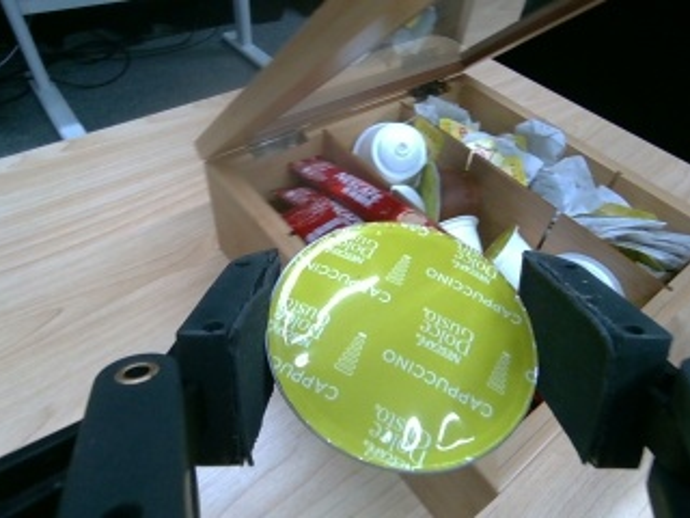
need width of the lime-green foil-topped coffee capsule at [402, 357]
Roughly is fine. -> 5 cm
